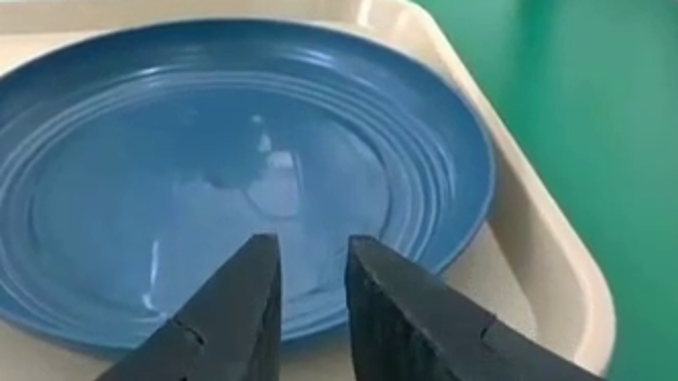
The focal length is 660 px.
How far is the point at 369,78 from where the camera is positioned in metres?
0.429

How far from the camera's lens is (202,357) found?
0.066 m

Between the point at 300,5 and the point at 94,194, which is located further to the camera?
the point at 300,5

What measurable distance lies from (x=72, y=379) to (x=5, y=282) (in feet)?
0.212

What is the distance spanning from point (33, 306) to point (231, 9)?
365 millimetres

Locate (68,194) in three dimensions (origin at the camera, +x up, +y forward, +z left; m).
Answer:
(-0.003, 0.353, 0.151)

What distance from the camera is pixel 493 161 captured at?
0.330 metres

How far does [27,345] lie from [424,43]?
1.111 ft

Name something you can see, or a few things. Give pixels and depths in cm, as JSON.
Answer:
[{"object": "plate", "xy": [210, 172], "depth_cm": 38.7}]

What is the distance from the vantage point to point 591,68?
537 millimetres

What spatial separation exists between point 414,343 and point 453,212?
253 mm

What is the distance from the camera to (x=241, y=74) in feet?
1.499

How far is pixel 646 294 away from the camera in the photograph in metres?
0.329

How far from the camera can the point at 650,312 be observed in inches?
12.56

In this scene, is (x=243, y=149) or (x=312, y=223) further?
(x=243, y=149)

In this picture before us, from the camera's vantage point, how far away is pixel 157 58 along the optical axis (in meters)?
0.458

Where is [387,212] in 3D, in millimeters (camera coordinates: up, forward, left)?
(-11, 349, -24)

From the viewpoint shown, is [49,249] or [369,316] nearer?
[369,316]
